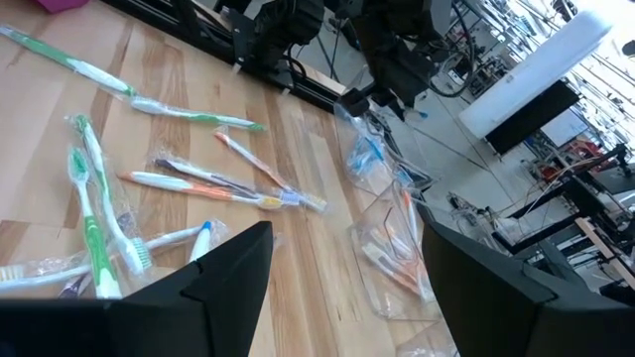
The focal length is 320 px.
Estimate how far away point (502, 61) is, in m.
5.301
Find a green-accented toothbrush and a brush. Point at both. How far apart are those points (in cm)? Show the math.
Green-accented toothbrush: pixel (106, 286), depth ~ 22.5 cm
Brush: pixel (155, 179), depth ~ 32.6 cm
Offset in the image plane ~ 7.6 cm
Depth offset = 32.6 - 22.5 = 10.1 cm
Total distance = sqrt(offset in the image plane**2 + depth offset**2) = sqrt(7.6**2 + 10.1**2) = 12.6 cm
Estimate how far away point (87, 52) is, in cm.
38.5
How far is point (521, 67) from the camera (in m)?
4.896
